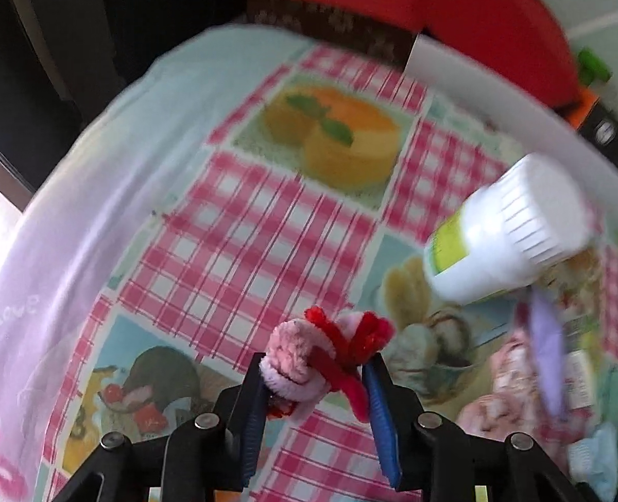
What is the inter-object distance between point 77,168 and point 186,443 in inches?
9.26

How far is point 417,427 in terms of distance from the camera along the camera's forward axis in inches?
2.64

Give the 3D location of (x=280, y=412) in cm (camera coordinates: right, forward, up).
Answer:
(-1.0, 9.5, -5.3)

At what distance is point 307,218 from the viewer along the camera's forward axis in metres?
0.200

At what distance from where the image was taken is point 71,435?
0.125 m

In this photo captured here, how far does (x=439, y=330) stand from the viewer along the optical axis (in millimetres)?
184

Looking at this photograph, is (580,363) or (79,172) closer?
(580,363)

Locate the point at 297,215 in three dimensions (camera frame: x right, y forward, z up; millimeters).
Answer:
(-7, 200, 23)

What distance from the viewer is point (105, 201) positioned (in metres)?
0.186

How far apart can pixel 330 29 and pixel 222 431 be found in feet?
1.758

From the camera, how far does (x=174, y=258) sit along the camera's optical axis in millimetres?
177

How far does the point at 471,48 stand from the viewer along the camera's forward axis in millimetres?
265

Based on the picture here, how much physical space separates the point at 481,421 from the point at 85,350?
0.234m

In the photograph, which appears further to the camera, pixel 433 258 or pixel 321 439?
pixel 433 258

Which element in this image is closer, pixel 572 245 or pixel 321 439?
pixel 572 245

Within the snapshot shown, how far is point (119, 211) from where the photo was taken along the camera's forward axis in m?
0.184

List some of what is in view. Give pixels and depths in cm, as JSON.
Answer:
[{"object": "checked table", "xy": [233, 237], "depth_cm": 18.8}]

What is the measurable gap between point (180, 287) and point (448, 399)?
0.574ft
